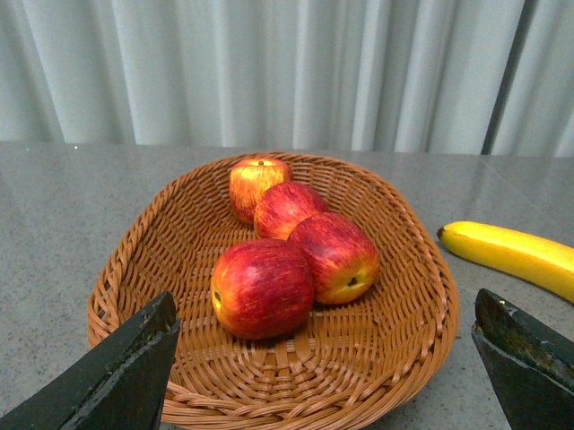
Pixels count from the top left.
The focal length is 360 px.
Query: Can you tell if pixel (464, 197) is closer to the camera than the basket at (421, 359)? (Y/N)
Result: N.
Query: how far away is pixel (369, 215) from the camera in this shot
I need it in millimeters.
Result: 362 mm.
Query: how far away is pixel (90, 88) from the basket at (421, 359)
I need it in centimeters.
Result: 69 cm.
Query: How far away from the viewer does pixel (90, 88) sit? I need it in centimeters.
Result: 63 cm.
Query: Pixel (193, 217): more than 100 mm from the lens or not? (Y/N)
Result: Y.
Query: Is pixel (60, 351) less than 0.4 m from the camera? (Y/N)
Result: Y.
